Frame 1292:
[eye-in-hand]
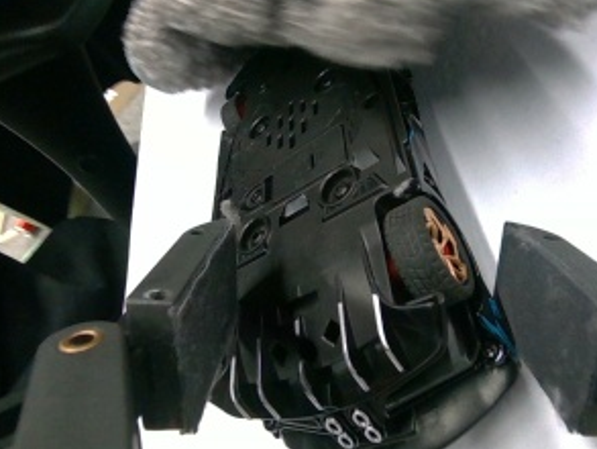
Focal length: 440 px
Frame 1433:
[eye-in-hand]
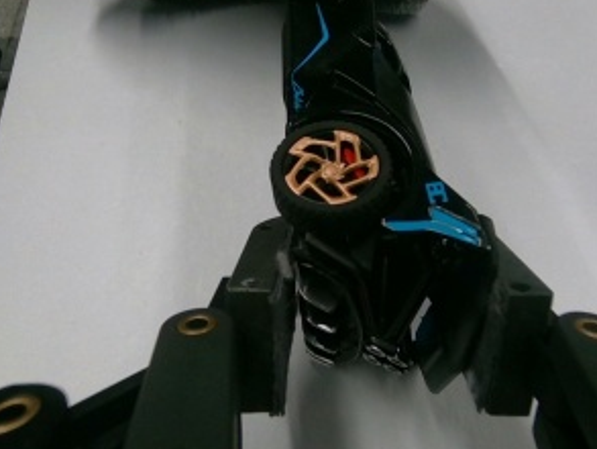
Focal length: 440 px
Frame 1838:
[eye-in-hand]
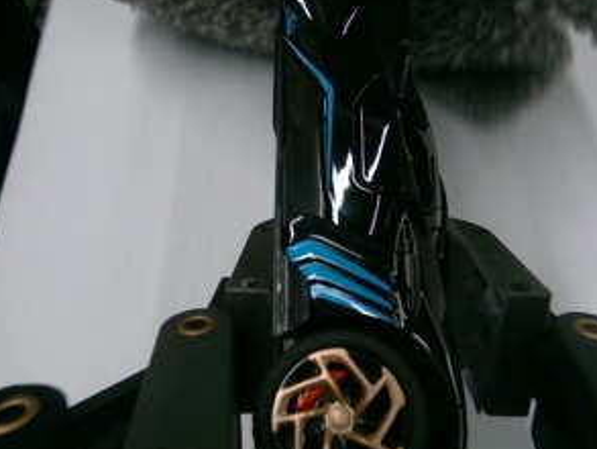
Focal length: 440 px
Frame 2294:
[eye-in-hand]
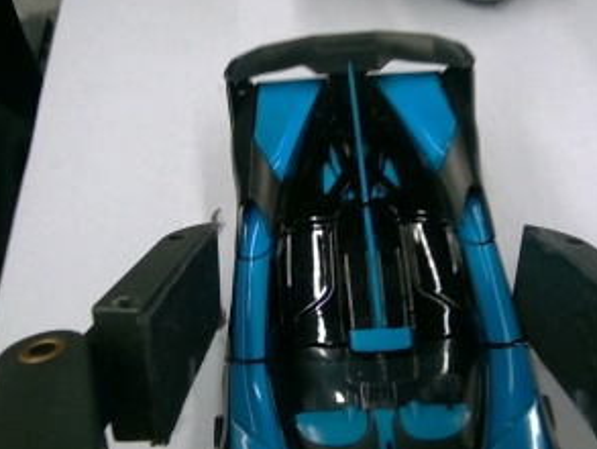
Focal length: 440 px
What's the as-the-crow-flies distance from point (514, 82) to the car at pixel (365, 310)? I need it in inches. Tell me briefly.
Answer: Straight line: 4.9 in.
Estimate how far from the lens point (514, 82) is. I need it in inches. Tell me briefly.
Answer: About 6.2 in from the camera.
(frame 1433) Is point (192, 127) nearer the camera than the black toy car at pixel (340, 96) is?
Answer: No.
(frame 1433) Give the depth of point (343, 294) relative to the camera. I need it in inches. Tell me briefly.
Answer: It's about 3.2 in away.
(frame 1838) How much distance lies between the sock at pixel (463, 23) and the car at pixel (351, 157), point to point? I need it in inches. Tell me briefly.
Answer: About 4.2 in.
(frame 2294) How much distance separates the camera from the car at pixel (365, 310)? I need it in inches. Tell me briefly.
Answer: It's about 2.9 in away.
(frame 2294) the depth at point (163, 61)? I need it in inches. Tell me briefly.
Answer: 6.9 in.
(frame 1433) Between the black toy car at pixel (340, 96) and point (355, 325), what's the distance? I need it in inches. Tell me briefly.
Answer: 1.9 in or so.
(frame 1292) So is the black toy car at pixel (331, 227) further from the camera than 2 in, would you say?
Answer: Yes.
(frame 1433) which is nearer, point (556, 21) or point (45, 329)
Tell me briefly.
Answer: Point (45, 329) is the nearer one.
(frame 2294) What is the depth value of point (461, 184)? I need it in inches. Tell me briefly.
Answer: Its depth is about 3.5 in.
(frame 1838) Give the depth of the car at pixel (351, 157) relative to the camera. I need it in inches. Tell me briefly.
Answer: I'd say 3.0 in.
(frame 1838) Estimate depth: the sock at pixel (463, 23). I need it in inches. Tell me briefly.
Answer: Looks like 5.9 in.
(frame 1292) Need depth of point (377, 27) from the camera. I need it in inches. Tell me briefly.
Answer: I'd say 4.1 in.
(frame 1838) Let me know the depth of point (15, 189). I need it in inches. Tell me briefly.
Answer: Its depth is about 5.9 in.
